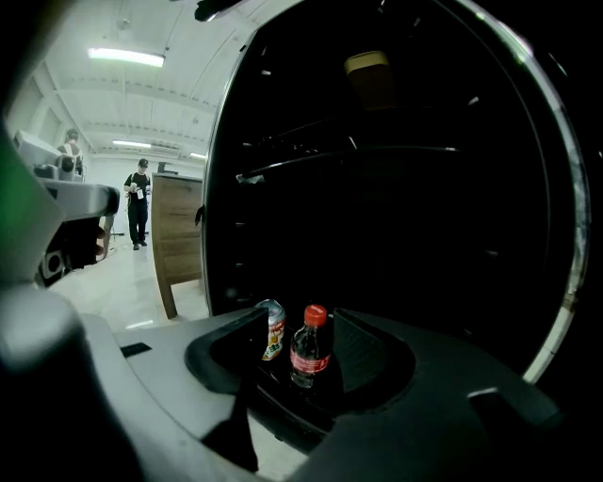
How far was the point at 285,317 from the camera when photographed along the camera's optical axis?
232 mm

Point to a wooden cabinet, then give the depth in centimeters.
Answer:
(179,236), 59.7 centimeters

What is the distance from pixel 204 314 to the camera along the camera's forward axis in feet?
2.171

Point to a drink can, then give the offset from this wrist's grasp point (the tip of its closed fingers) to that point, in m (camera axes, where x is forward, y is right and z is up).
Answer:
[272, 330], offset (0.102, -0.042, -0.100)

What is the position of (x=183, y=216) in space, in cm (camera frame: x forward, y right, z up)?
(60.1, -61.0, 11.1)

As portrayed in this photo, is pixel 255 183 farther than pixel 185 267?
No

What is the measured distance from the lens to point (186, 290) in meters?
0.861

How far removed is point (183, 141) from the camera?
9.858 feet

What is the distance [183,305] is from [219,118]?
1008 millimetres

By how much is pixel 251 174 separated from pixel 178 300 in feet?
3.394

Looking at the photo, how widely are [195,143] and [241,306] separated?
5.401 m

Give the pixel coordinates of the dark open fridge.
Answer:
(396,189)

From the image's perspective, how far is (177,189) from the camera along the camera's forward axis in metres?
0.556

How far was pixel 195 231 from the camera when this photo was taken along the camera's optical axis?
0.666 meters

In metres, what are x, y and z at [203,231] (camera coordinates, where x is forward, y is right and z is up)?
(0.184, -0.143, 0.011)

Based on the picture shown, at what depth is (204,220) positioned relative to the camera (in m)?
0.183

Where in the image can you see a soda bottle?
[310, 359]

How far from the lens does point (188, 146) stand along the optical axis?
3311mm

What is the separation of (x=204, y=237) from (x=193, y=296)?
0.974 meters

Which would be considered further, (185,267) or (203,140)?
(203,140)
